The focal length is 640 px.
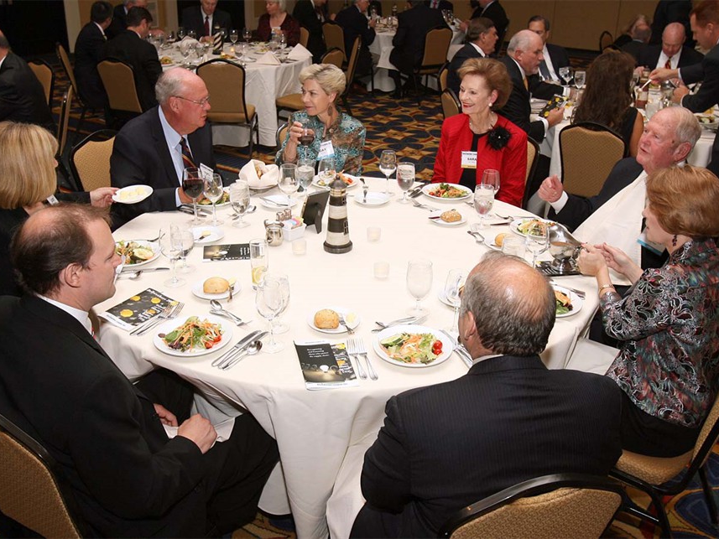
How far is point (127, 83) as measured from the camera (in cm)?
604

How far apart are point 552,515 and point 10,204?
2.21 metres

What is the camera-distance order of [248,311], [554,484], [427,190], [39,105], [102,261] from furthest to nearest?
1. [39,105]
2. [427,190]
3. [248,311]
4. [102,261]
5. [554,484]

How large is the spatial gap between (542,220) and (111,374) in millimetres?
2088

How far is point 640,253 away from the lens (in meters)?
2.93

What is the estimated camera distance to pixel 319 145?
3.86 meters

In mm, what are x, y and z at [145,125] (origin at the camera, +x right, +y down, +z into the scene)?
(-1142, -770, 3386)

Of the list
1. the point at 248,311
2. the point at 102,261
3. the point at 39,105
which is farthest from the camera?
the point at 39,105

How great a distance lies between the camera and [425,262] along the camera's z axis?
2147 millimetres

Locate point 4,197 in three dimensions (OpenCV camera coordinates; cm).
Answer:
(-136, -28, 242)

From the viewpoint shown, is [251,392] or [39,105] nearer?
[251,392]

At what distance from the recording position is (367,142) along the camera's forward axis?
705 cm

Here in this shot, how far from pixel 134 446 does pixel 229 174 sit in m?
4.64

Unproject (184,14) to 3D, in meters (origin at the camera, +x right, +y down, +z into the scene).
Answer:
(-2.46, -3.59, 8.94)

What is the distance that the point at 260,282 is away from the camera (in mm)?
2314

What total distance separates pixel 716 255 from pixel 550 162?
306 centimetres

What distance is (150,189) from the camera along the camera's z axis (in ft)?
9.84

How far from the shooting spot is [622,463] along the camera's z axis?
2224 mm

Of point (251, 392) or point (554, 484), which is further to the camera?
point (251, 392)

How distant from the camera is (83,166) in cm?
353

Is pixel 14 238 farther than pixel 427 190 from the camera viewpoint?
No

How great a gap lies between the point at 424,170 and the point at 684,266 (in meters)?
4.31

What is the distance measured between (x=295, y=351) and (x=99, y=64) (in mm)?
5154
